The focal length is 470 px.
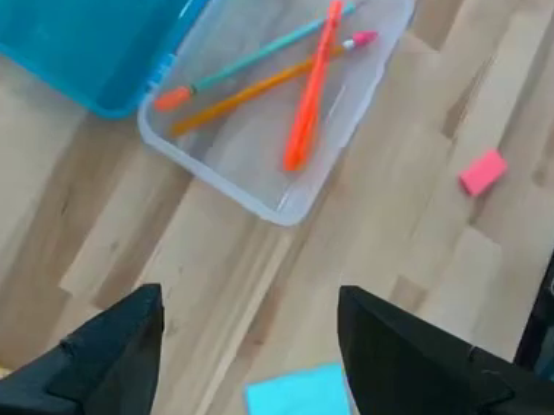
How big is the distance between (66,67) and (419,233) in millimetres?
298

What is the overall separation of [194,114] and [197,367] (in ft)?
0.593

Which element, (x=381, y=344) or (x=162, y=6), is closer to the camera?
(x=381, y=344)

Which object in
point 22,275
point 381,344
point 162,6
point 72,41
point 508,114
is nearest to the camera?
point 381,344

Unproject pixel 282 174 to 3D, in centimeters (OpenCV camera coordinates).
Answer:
(0.2, -2.5, 36.2)

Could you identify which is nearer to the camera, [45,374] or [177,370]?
[45,374]

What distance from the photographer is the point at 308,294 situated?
360 millimetres

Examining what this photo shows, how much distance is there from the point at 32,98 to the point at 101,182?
72 millimetres

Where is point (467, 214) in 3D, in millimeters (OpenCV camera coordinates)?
(159, 7, 423)

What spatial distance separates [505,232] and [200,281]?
27.3 cm

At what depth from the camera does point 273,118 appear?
0.364 metres

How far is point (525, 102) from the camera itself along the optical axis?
0.461 metres

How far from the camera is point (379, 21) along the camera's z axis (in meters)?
0.397

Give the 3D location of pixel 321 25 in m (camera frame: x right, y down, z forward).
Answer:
(0.033, -0.144, 0.386)

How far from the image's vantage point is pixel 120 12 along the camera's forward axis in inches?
12.93

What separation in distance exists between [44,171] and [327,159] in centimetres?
19.6

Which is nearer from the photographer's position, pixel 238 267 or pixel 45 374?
pixel 45 374

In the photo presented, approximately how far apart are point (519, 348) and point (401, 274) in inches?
5.22

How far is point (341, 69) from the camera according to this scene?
39.1 centimetres

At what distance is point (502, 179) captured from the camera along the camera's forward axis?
0.441 m

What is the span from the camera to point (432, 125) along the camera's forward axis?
420 millimetres

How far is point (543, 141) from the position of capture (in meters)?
0.463

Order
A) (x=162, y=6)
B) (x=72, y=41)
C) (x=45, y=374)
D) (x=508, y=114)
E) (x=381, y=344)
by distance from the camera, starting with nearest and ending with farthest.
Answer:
(x=45, y=374)
(x=381, y=344)
(x=72, y=41)
(x=162, y=6)
(x=508, y=114)
